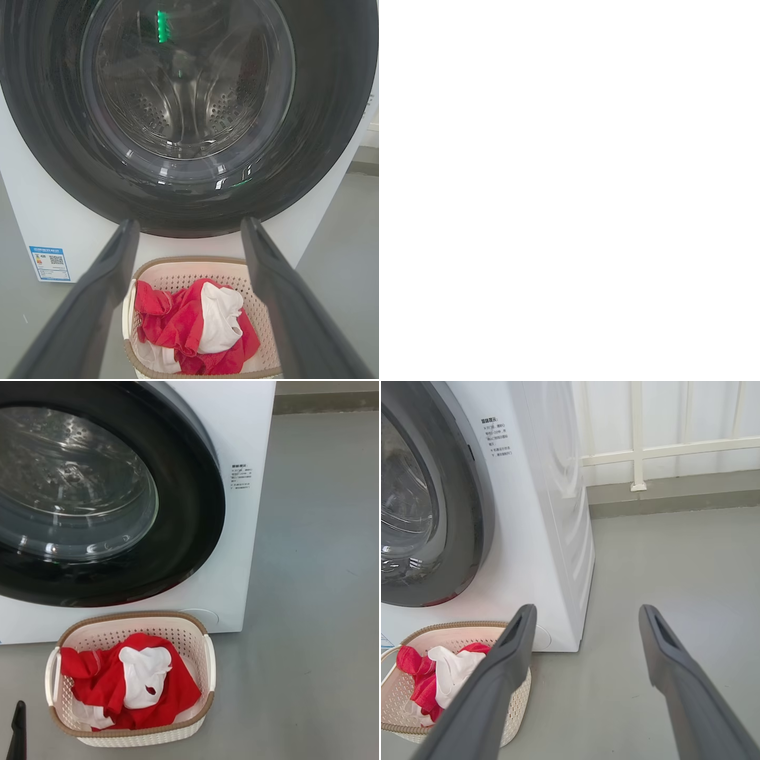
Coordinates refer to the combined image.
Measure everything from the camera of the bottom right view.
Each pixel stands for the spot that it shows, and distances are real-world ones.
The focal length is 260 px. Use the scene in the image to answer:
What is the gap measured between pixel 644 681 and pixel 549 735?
0.232 metres

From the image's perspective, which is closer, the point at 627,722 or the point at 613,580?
the point at 627,722

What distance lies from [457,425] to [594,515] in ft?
3.237

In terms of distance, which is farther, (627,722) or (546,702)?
(546,702)

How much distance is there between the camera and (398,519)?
0.518 meters

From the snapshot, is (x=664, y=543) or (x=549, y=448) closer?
(x=549, y=448)

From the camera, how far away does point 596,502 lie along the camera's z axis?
1.278m

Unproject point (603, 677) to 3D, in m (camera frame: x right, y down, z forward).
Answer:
(0.076, 0.250, 0.583)

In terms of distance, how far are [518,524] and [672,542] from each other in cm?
74.8

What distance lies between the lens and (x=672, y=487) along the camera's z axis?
1.266 metres

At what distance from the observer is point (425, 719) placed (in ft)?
1.675

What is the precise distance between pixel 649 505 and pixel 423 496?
3.239 ft

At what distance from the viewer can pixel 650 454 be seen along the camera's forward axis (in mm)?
1238

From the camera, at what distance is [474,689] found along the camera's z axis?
6.6 centimetres

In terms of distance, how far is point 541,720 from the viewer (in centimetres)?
52.6

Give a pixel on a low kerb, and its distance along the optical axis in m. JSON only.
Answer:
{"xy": [742, 494], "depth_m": 1.107}

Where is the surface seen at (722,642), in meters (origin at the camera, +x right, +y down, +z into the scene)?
(0.366, 0.174, 0.599)

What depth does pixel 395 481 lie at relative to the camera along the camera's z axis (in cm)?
47.0

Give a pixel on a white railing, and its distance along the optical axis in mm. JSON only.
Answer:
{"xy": [715, 444], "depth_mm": 1180}
